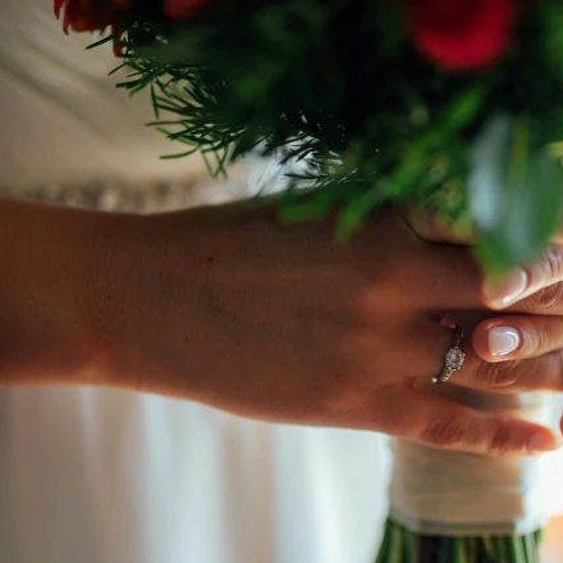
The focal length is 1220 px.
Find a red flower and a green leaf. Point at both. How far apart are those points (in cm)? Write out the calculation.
Red flower: at (462, 16), depth ≈ 39.9 cm
Green leaf: at (513, 195), depth ≈ 40.3 cm
Difference across the image ≈ 6.1 cm
Depth difference = 40.3 - 39.9 = 0.4 cm
Distance = √(difference across the image² + depth difference²) = √(6.1² + 0.4²) = 6.1 cm
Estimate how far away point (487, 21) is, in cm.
39.8
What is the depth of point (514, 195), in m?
0.40
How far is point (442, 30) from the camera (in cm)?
40.0
